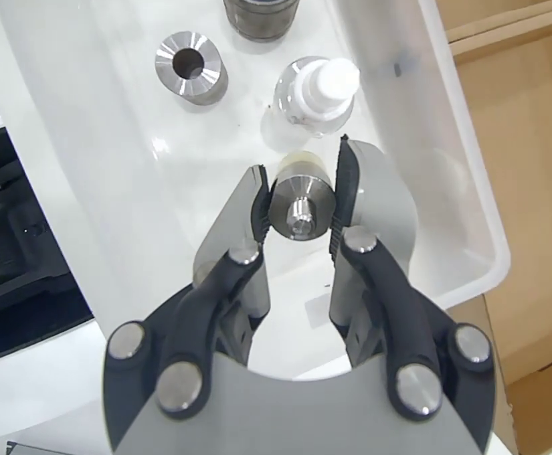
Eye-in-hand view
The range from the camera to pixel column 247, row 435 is 6 cm.
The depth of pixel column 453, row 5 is 21 cm.
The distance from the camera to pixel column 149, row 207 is 24 cm.
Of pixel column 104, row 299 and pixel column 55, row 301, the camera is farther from pixel column 55, row 301.
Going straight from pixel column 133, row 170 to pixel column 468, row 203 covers 22 cm.
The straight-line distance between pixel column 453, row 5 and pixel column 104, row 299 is 36 cm.
